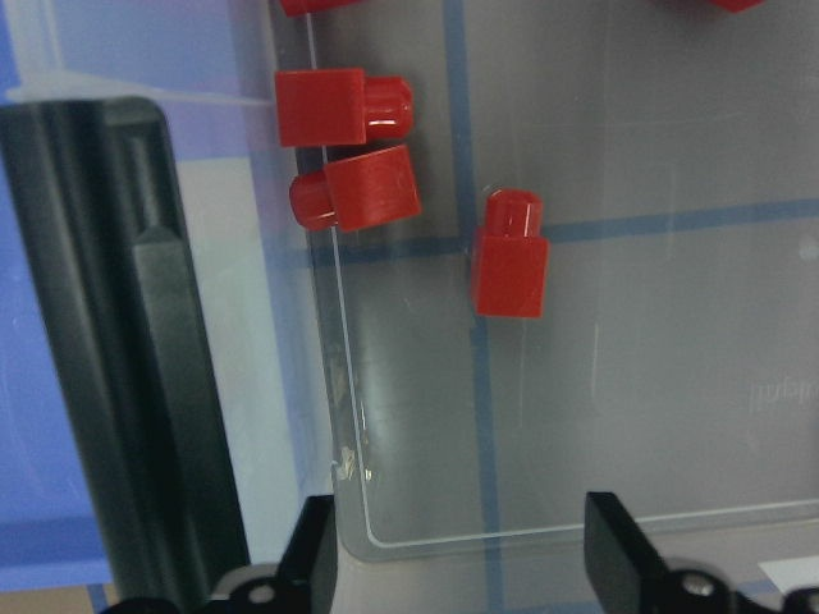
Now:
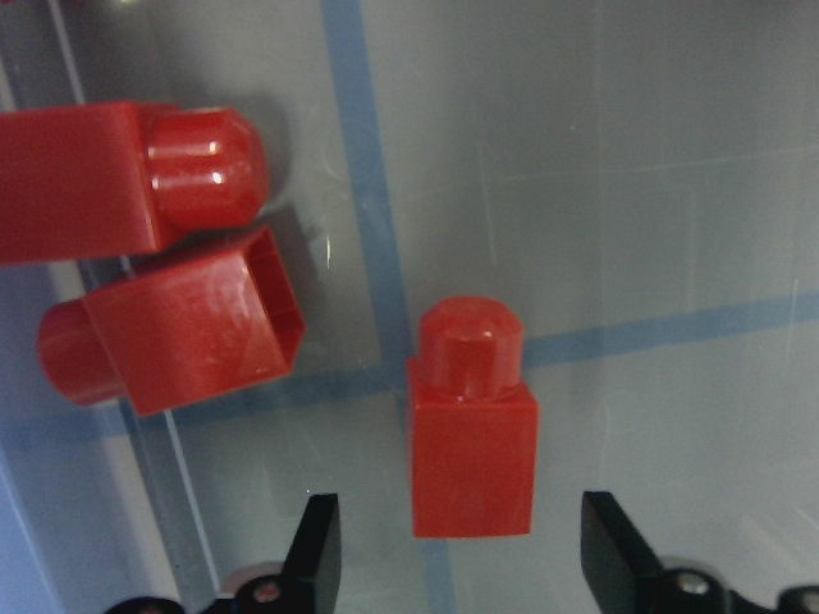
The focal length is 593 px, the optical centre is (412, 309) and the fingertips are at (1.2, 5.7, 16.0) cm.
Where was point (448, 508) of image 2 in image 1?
[494, 297]
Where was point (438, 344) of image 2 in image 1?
[496, 207]
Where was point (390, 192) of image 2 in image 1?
[472, 131]
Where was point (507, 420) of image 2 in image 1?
[530, 248]
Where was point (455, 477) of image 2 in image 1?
[499, 279]
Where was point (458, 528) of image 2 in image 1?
[499, 310]
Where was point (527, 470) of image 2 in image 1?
[540, 278]
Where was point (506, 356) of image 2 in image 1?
[533, 215]
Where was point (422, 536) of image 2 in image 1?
[479, 313]
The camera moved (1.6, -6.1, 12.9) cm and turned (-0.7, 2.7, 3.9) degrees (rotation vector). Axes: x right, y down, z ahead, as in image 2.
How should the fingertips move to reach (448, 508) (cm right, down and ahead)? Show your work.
Same point in image 1: (494, 297)
Lens distortion: small
With the camera's turn undone = (494, 297) rotated by (0.7, -2.7, -3.9) degrees = (464, 285)
Parallax in y = 285 - 508 = -223 px
Pixels from centre = 285 - 309 = -24 px
Depth = (focal length × move down - pixels from centre × move ahead) / parallax = (593 × (-6.1) - (-24) × 12.9) / (-223) = (-3617.3 - (-309.6)) / (-223) = -3307.7 / (-223) = 14.8 cm
Right of the camera = (x - centre x) × depth / focal length = (448 - 412) × 14.8 / 593 = 0.9 cm
Down from the camera = (y - centre y) × depth / focal length = (508 - 309) × 14.8 / 593 = 5.0 cm
From the fingertips = (right, down, depth) - fingertips = (0.9, 5.0, 14.8) - (1.2, 5.7, 16.0) = (-0.3, -0.7, -1.2) cm
If I closed now, would that point be between the fingertips? yes
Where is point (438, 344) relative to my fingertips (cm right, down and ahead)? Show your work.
Same point in image 1: (496, 207)
Lens distortion: small
With the camera's turn undone = (496, 207) rotated by (0.7, -2.7, -3.9) degrees = (461, 196)
Parallax in y = 196 - 344 = -148 px
Pixels from centre = 196 - 309 = -113 px
Depth = (focal length × move down - pixels from centre × move ahead) / parallax = (593 × (-6.1) - (-113) × 12.9) / (-148) = (-3617.3 - (-1457.7)) / (-148) = -2159.6 / (-148) = 14.6 cm
Right of the camera = (x - centre x) × depth / focal length = (438 - 412) × 14.6 / 593 = 0.6 cm
Down from the camera = (y - centre y) × depth / focal length = (344 - 309) × 14.6 / 593 = 0.9 cm
From the fingertips = (right, down, depth) - fingertips = (0.6, 0.9, 14.6) - (1.2, 5.7, 16.0) = (-0.6, -4.8, -1.4) cm
If I closed now, would that point be between the fingertips? no
